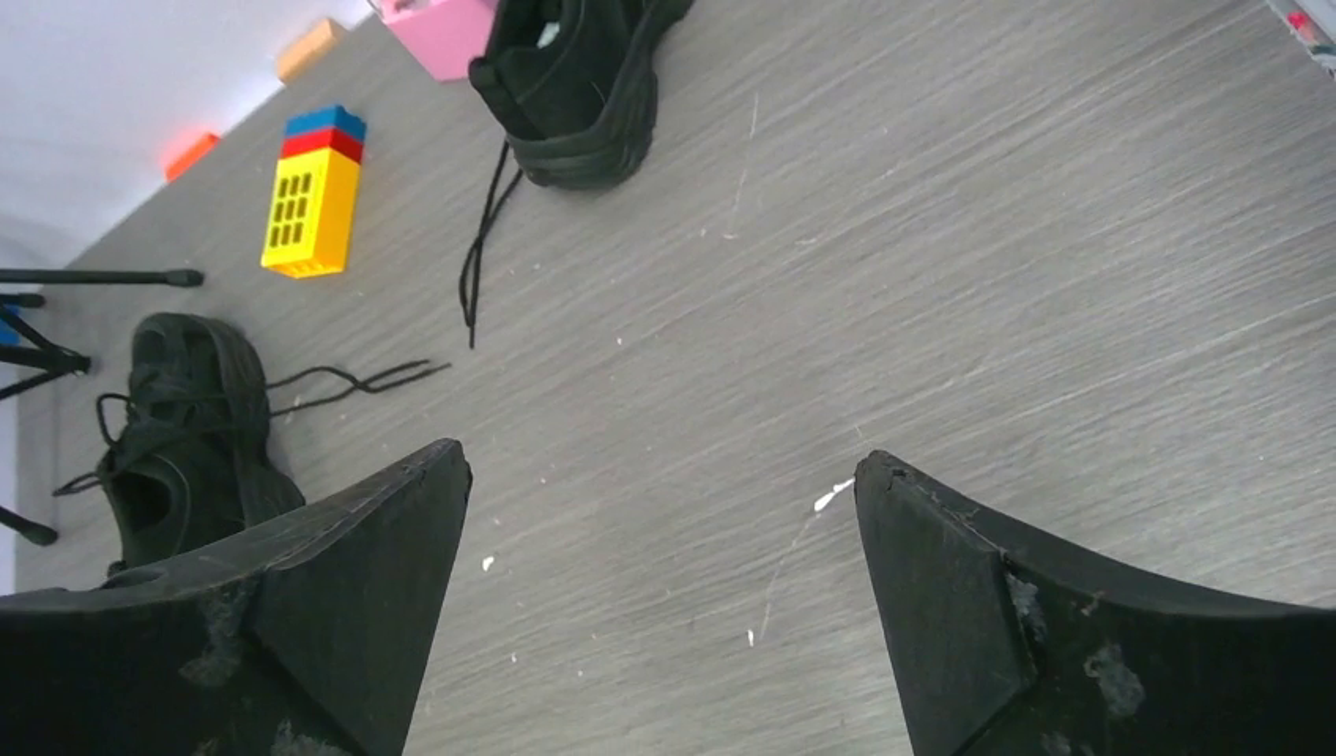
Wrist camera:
Edge to edge, the yellow toy block at (312, 205) spans seven centimetres.
From the viewpoint of this photo, the shoe at (563, 79) is thirty-nine centimetres away.
The longest measurement of the yellow toy block at (312, 205) is around eleven centimetres.
The yellow toy block at (312, 205) lies at roughly fifty-five centimetres from the camera.
